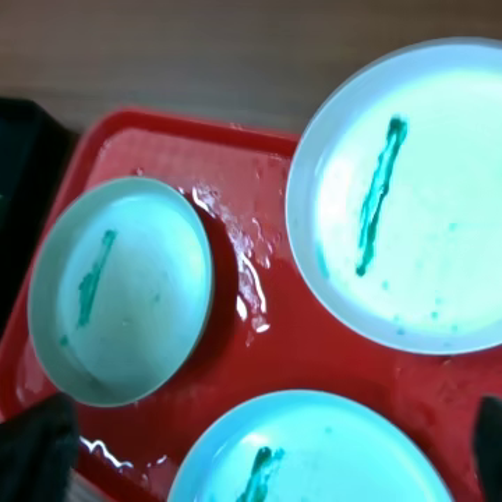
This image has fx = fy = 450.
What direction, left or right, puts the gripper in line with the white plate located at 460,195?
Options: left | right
right
